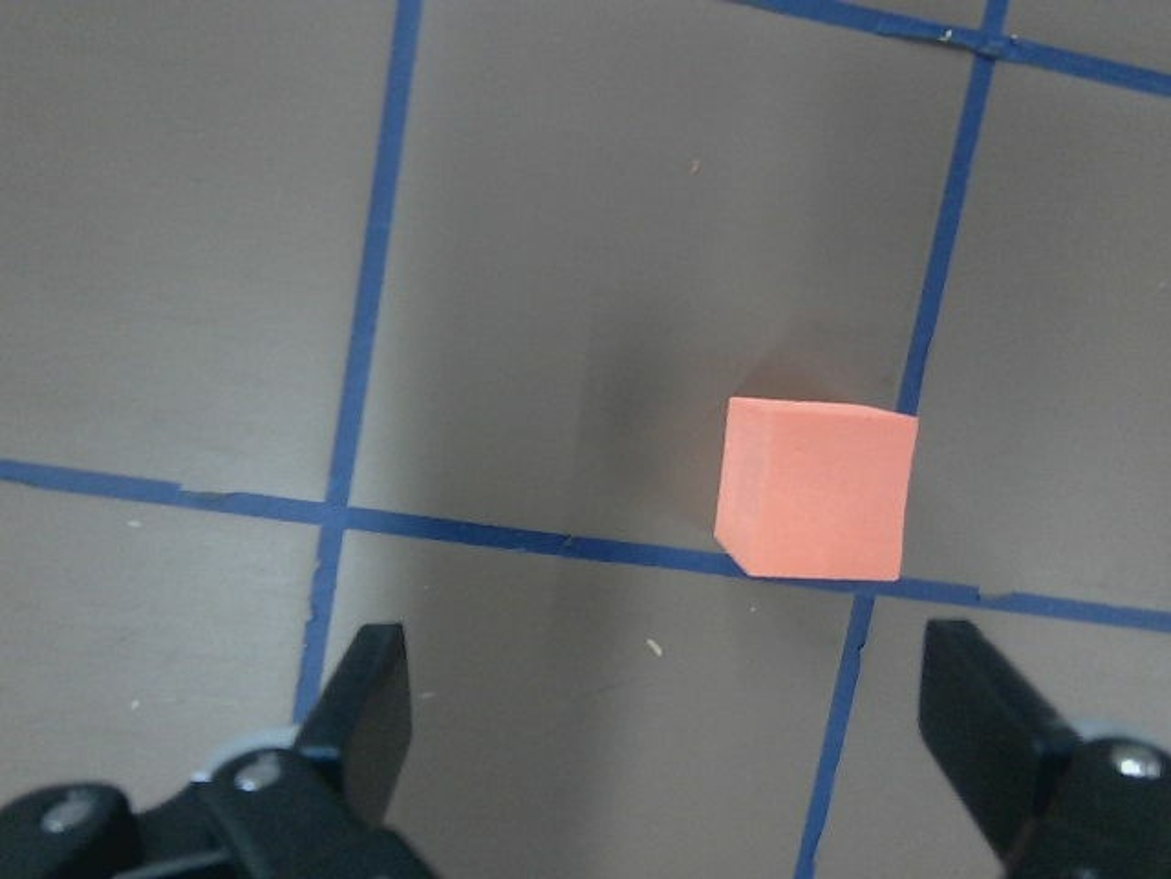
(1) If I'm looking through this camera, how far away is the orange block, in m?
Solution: ~0.319 metres
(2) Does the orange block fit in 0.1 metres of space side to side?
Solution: yes
